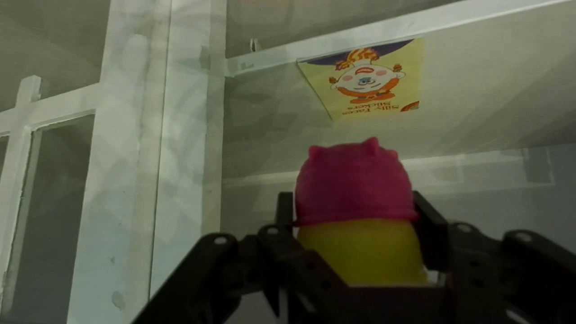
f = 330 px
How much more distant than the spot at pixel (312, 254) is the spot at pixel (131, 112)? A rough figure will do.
By about 175 mm.
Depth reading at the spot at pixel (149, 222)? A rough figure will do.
Somewhere near 262 mm.
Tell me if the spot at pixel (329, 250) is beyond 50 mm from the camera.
yes
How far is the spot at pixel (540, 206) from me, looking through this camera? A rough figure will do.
That's 539 mm.
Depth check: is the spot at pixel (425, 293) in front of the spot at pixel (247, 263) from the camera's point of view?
yes
